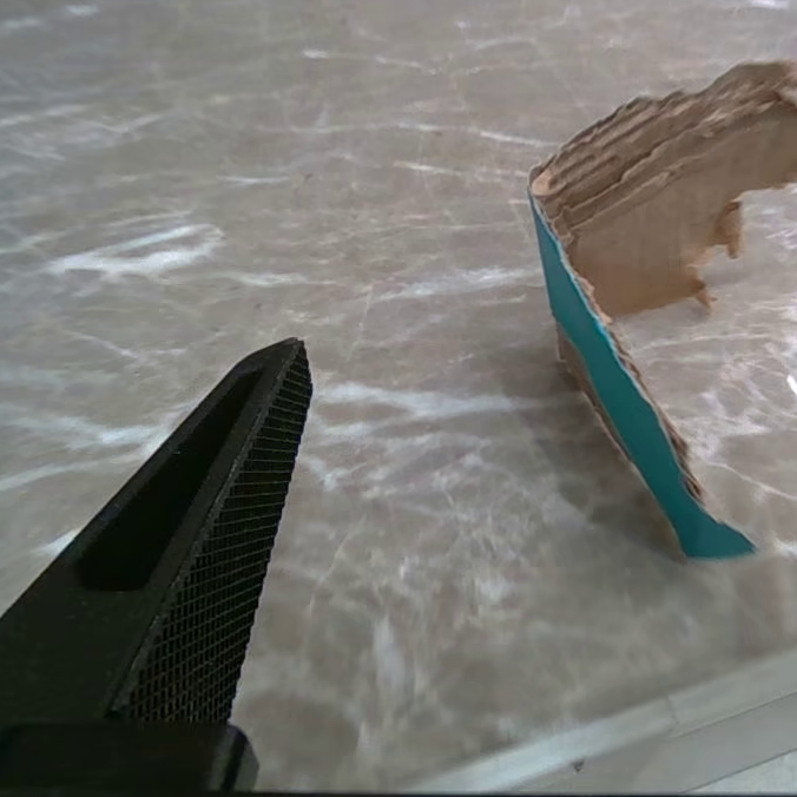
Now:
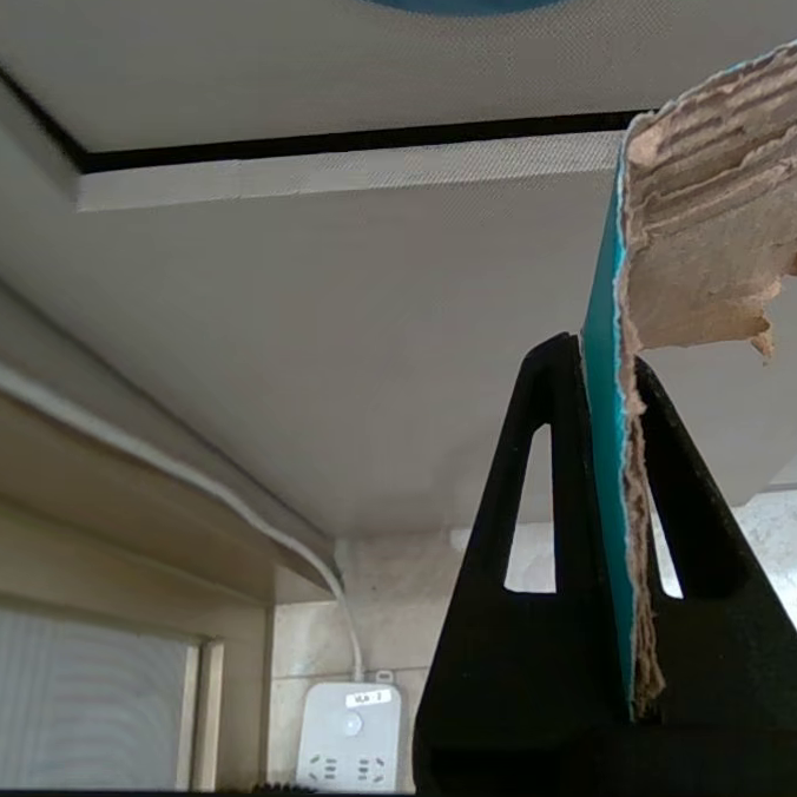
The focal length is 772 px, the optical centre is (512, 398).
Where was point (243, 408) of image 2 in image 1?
out of view
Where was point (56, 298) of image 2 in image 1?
out of view
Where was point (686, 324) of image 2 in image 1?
on the gripper
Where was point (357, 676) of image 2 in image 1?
out of view
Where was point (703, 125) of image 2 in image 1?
moved
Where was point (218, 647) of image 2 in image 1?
out of view
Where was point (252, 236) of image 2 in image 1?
out of view
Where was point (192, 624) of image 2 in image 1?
out of view
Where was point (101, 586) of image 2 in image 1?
out of view
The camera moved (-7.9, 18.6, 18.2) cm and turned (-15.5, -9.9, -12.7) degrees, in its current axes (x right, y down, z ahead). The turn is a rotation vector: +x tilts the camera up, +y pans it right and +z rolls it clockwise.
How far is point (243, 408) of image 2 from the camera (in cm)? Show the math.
Match in image 1: out of view, so can't triangulate
Depth ≈ 44.8 cm
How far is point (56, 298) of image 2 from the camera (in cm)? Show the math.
Match in image 1: out of view, so can't triangulate
Depth ≈ 32.7 cm
